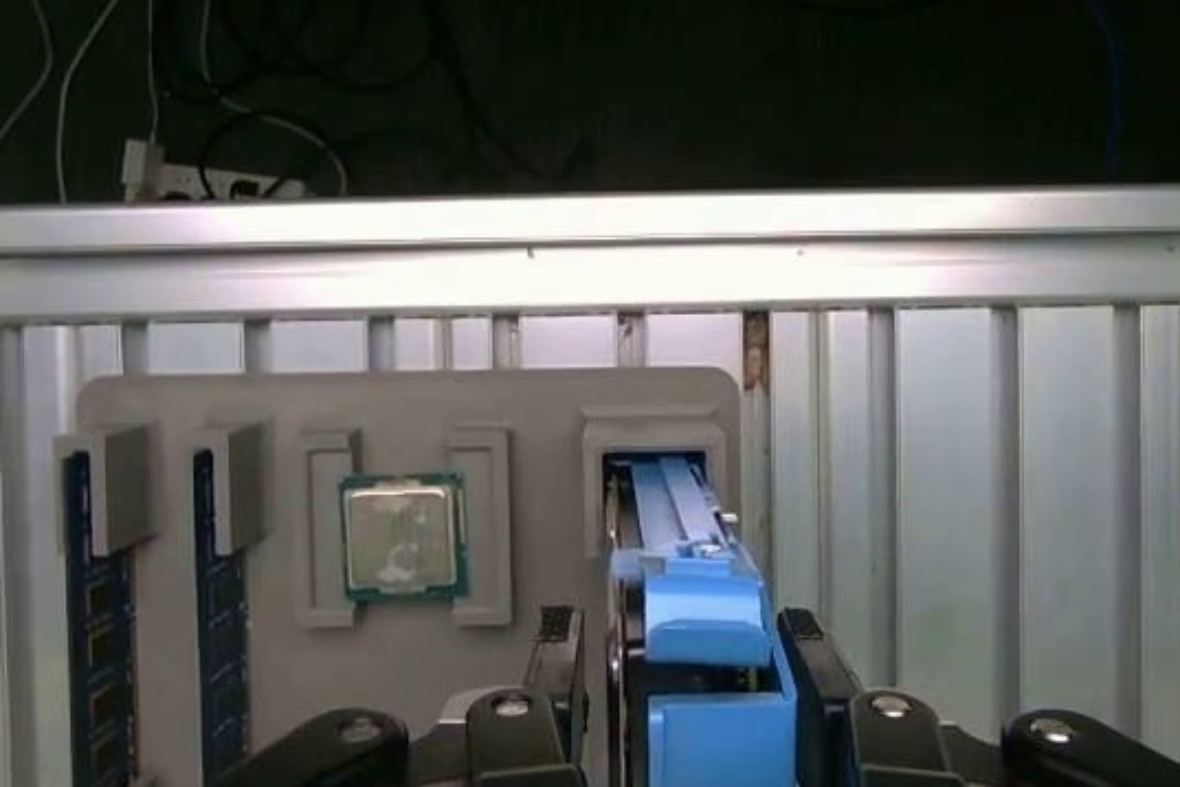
> is the square processor chip over 5.3 cm wide
1. Yes
2. No
2
> How far apart are the grey tray near (x=502, y=405) and the square processor chip near (x=401, y=535) in real space, point to point?
1. 6.9 cm
2. 3.3 cm
3. 4.8 cm
3
> How far into the scene is the square processor chip, counting from the camera?
1. 236.0 cm
2. 112.4 cm
3. 25.5 cm
4. 53.6 cm
3
> What is the direct line distance between the disk near (x=719, y=746) and the slatted metal counter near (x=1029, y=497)?
1. 43.9 cm
2. 20.1 cm
3. 9.2 cm
2
